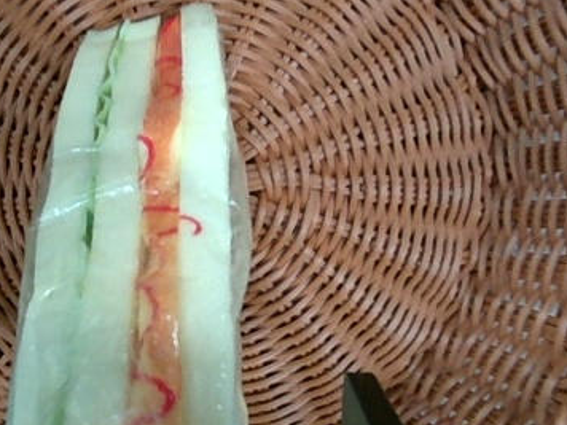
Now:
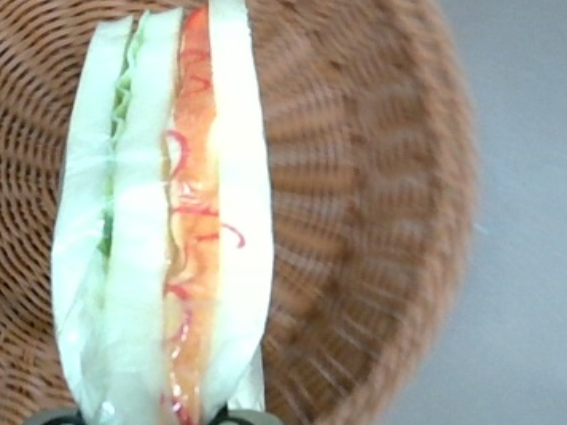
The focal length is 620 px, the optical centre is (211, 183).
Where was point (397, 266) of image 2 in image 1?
[531, 355]
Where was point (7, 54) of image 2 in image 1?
[68, 0]
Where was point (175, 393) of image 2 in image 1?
moved
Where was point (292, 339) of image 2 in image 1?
hidden
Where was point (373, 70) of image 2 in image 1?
[540, 102]
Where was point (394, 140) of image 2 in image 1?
[550, 195]
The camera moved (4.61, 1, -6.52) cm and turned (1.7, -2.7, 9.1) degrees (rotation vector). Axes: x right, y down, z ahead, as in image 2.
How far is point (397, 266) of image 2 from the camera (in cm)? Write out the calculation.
In image 1: (531, 355)
Lens distortion: small
Corrected for the turn = (531, 355) rotated by (-1.7, 2.7, -9.1) degrees = (597, 323)
Disparity in x = 597 - 397 = 200 px
Pixels from centre = 597 - 211 = 386 px
Depth = (focal length · move right - pixels from centre · move ahead) / disparity = (620 · 4.61 - 386 · (-6.52)) / 200 = (2858.2 - (-2516.72)) / 200 = 5374.92 / 200 = 26.9 cm
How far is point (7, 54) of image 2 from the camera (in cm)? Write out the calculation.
In image 1: (68, 0)
Lens distortion: small
Corrected for the turn = (68, 0) rotated by (-1.7, 2.7, -9.1) degrees = (74, 44)
Disparity in x = 74 - 7 = 67 px
Pixels from centre = 74 - 211 = -137 px
Depth = (focal length · move right - pixels from centre · move ahead) / disparity = (620 · 4.61 - (-137) · (-6.52)) / 67 = (2858.2 - 893.24) / 67 = 1964.96 / 67 = 29.3 cm
